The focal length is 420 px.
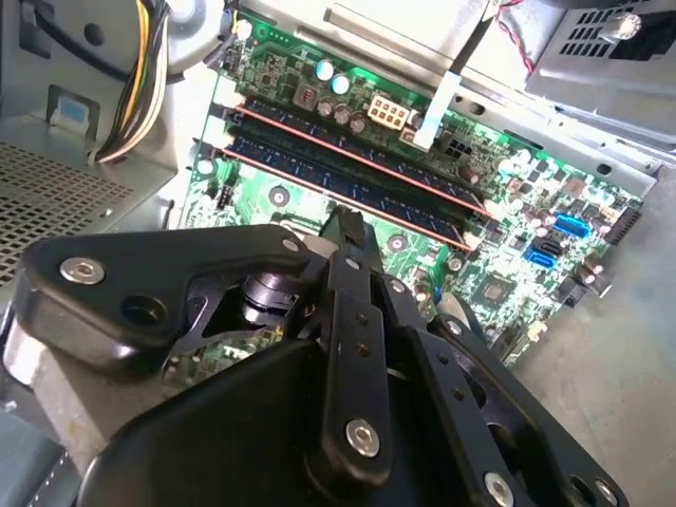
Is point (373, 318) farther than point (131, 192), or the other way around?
point (131, 192)

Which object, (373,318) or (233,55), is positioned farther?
(233,55)

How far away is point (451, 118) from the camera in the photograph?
0.712 feet

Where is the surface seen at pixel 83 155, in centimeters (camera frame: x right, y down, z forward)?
(-13.2, -5.1, 21.6)

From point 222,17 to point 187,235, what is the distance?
161mm

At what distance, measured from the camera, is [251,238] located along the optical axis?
10.4cm

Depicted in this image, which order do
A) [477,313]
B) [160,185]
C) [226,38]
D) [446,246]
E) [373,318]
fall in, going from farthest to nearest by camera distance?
[477,313]
[446,246]
[160,185]
[226,38]
[373,318]

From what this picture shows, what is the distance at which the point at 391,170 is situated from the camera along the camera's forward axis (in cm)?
19.7

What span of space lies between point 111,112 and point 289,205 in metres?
0.11

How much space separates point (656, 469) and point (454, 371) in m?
0.17

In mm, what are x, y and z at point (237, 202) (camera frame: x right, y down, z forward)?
(-57, -29, 240)

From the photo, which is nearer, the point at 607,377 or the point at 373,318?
the point at 373,318

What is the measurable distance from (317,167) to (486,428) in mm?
166

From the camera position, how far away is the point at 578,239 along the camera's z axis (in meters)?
0.25

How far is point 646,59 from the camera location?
13.9 centimetres

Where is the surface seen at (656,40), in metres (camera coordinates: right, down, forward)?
(0.106, -0.070, 0.138)

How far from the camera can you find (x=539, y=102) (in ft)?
0.75

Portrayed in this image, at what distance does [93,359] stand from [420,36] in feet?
0.70

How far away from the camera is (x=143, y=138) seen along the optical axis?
233 mm

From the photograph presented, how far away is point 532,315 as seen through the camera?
27.4 centimetres

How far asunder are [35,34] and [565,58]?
25.8 centimetres

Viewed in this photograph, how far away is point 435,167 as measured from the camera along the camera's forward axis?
229 mm

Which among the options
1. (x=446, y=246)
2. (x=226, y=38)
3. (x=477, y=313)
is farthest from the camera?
(x=477, y=313)
